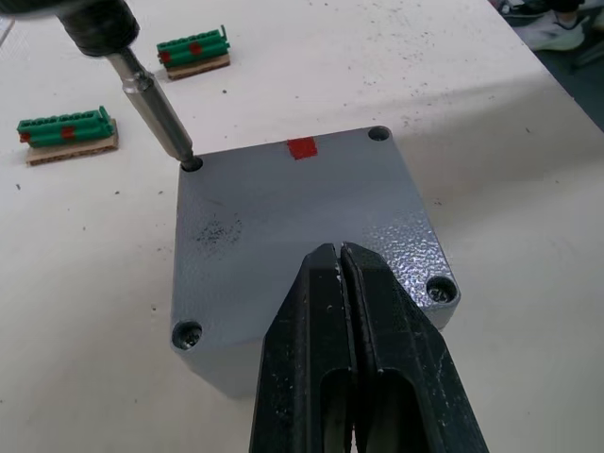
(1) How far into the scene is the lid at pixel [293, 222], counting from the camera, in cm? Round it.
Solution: 11
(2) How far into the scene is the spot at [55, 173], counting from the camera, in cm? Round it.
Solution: 21
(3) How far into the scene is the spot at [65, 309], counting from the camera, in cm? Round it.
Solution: 17
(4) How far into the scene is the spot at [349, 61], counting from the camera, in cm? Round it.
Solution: 26
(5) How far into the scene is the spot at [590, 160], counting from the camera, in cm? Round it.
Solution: 20
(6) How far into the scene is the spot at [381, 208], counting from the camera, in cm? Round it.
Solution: 11
